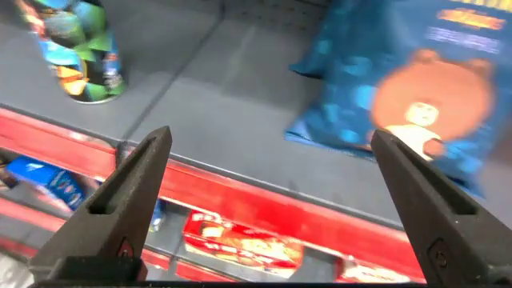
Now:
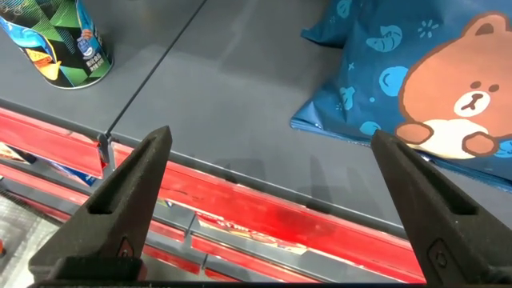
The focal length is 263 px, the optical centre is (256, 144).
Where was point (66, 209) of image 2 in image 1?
[37, 241]
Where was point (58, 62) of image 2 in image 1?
[87, 78]
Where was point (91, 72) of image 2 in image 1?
[111, 89]
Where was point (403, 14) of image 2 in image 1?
[371, 49]
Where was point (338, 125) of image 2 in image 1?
[323, 135]
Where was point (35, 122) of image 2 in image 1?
[57, 130]
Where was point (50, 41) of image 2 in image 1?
[85, 60]
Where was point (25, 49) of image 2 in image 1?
[59, 66]
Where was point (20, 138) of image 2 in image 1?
[39, 148]
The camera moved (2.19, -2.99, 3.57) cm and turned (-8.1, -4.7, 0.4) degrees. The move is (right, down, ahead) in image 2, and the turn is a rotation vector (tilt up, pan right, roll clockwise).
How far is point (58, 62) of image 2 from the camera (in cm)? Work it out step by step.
Match in image 1: (87, 78)
Lens distortion: small
Corrected for the turn = (87, 78) rotated by (8.1, 4.7, -0.4) degrees = (109, 42)
Disparity in x = 109 - 58 = 51 px
Pixels from centre = 109 - 256 = -147 px
Depth = (focal length × move right - pixels from centre × move ahead) / disparity = (263 × 2.19 - (-147) × 3.57) / 51 = (575.97 - (-524.79)) / 51 = 1100.76 / 51 = 21.6 cm
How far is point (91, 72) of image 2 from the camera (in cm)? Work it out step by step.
Match in image 1: (111, 89)
Lens distortion: small
Corrected for the turn = (111, 89) rotated by (8.1, 4.7, -0.4) degrees = (132, 53)
Disparity in x = 132 - 91 = 41 px
Pixels from centre = 132 - 256 = -124 px
Depth = (focal length × move right - pixels from centre × move ahead) / disparity = (263 × 2.19 - (-124) × 3.57) / 41 = (575.97 - (-442.68)) / 41 = 1018.65 / 41 = 24.8 cm
